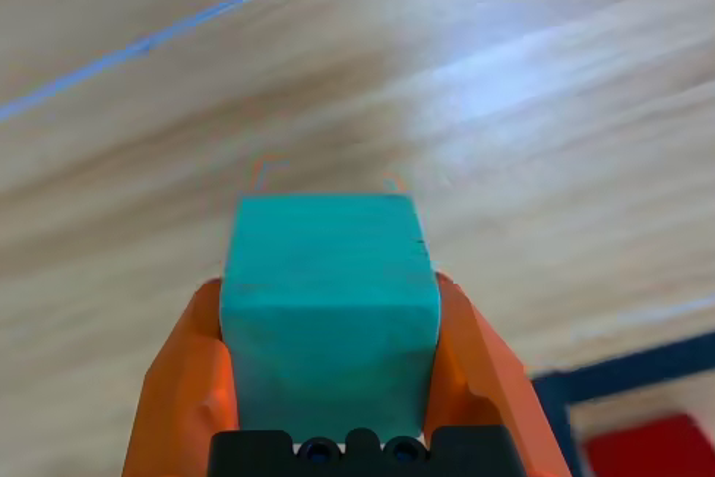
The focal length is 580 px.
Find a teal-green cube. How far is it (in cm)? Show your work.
Position in the image: (329, 290)
Opposite edges: (221, 318), (439, 318)
Span in pixels = 439 - 221 = 218 px
Actual span ≈ 4.1 cm
Depth = focal length × actual span / span in pixels = 580 × 4.1 / 218 = 10.9 cm
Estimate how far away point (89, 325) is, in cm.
20.4
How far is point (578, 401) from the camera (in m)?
0.211
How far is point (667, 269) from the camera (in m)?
0.179
